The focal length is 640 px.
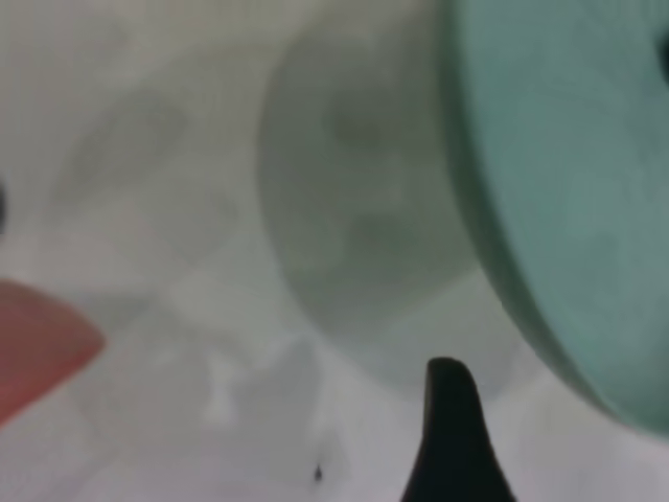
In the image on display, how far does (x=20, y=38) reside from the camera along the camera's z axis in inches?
9.56

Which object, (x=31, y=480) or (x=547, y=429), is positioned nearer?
(x=31, y=480)

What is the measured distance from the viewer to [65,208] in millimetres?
245

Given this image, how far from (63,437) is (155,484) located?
3.9 cm

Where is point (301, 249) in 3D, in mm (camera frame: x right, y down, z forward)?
(-18, -4, 282)

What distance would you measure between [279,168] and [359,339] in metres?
0.08

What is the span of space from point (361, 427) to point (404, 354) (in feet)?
0.13

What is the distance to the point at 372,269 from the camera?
28.2cm

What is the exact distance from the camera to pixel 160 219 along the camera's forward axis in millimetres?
260

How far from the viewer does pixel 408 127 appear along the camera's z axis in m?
0.28

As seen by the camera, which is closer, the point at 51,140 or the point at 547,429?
the point at 51,140

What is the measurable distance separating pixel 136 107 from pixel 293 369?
0.13 metres

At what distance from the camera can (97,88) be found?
25.5 cm

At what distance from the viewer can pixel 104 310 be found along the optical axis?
251mm

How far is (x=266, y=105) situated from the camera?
280mm

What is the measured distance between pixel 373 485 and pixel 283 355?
0.07 meters

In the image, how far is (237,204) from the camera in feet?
0.90

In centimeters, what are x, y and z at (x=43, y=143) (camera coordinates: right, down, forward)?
(-11.2, -4.3, 24.4)

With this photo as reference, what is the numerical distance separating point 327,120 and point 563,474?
0.20 meters

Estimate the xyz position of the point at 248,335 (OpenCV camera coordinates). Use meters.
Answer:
(-0.040, 0.033, 0.277)
